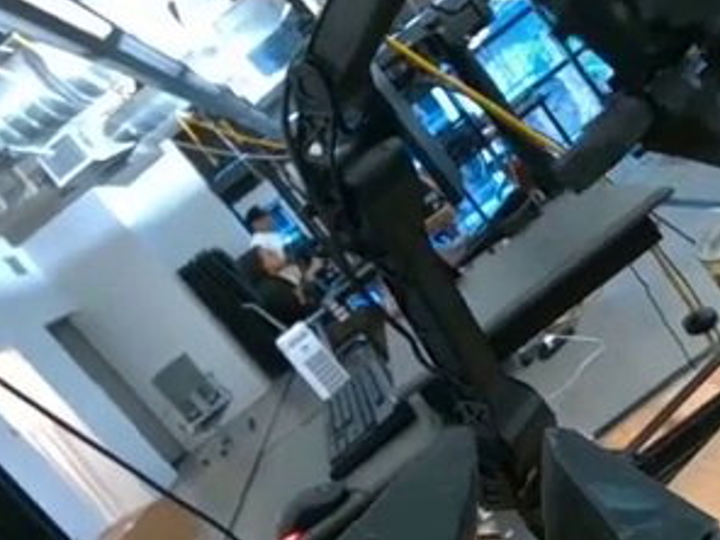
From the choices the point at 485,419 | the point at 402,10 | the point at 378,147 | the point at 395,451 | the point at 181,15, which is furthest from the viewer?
the point at 181,15

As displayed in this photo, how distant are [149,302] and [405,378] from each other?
4253 millimetres

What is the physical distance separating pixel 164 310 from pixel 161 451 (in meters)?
0.91

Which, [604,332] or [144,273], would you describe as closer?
[604,332]

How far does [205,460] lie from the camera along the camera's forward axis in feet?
17.15

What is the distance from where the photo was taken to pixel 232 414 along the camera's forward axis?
5219 mm

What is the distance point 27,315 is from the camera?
16.644ft

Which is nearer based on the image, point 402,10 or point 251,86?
point 402,10

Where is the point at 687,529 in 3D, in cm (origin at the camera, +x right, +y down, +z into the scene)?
(3.1, 2.4, 7.0)

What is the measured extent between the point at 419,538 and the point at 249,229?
16.627 feet

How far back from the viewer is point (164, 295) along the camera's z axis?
517.3cm

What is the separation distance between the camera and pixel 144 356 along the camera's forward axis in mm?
5156

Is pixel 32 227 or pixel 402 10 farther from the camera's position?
pixel 32 227

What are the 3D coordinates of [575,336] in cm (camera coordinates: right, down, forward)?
(102.9, 31.9, 365.5)

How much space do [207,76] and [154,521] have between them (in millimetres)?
2725

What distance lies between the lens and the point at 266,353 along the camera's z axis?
5.19m

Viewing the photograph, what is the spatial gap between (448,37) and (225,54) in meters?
3.85

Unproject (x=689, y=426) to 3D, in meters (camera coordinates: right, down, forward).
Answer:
(0.317, 0.151, 0.719)

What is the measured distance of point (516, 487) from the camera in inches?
26.51

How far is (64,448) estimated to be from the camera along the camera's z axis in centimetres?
480.7

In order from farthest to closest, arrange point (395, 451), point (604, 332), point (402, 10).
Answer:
point (604, 332) → point (395, 451) → point (402, 10)

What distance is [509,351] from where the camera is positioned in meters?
1.02

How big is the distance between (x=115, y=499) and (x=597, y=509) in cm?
520.6
